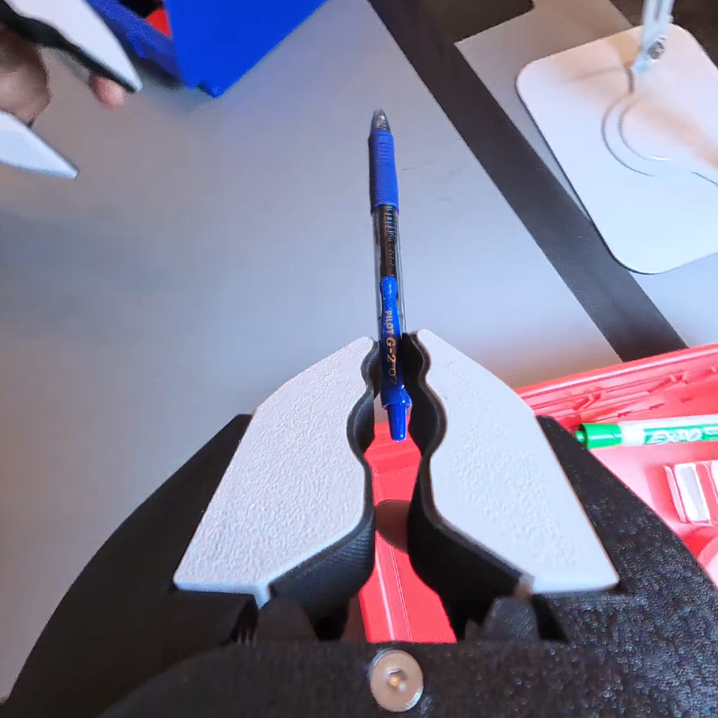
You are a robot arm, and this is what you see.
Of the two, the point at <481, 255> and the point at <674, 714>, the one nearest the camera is the point at <674, 714>.
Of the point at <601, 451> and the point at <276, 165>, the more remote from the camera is the point at <276, 165>.
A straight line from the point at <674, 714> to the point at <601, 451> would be 28.0 centimeters long.
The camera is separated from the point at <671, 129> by 34.7 centimeters.
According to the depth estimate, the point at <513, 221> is 35.1 centimeters from the camera.
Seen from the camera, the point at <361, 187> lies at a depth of 37.8 centimeters.
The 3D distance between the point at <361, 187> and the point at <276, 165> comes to 7.8 centimeters.
